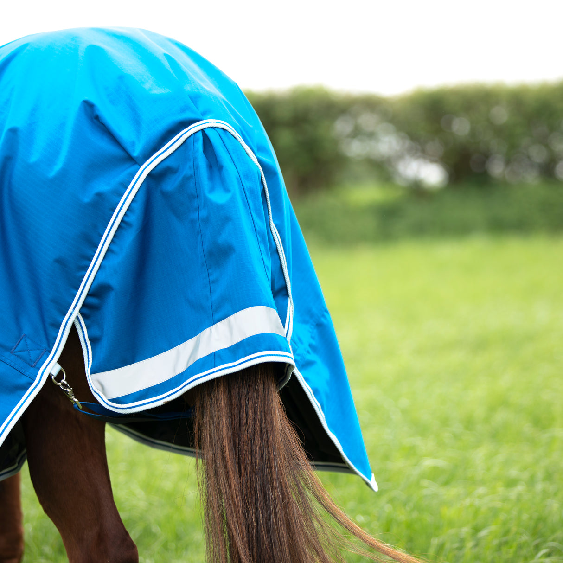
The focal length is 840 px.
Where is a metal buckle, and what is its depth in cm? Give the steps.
Location: (64, 385)
Endpoints: (53, 367), (80, 410)
Size in pixels = sqrt((80 - 53)**2 + (410 - 367)**2) = 51 px
Real size ~ 8.5 cm
Distance from the camera = focal length * real size / size in pixels = 840 * 8.5 / 51 = 140.0 cm
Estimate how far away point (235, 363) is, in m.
1.30
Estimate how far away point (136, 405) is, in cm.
134.5
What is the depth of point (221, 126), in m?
1.40
